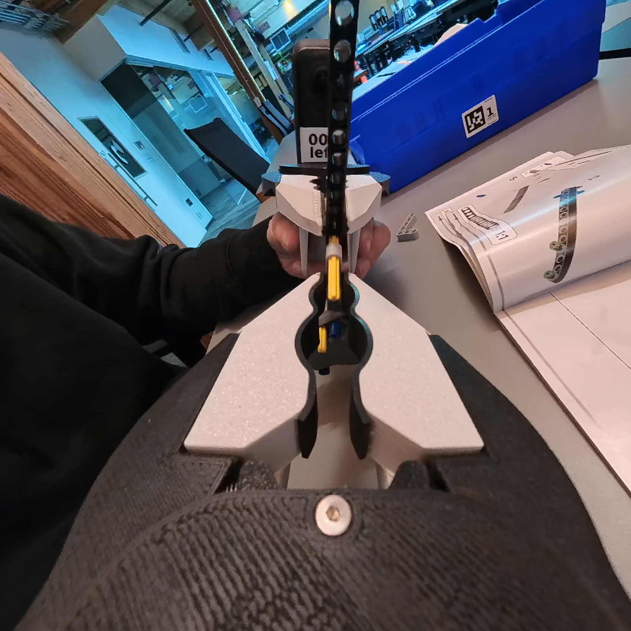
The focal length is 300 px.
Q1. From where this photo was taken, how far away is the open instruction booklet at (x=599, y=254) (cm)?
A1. Roughly 15.0 cm.

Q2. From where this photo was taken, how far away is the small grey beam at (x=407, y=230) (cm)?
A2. Roughly 30.6 cm.

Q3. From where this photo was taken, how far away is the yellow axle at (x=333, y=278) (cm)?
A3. Roughly 13.0 cm.

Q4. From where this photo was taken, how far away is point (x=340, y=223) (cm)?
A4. Roughly 13.7 cm.

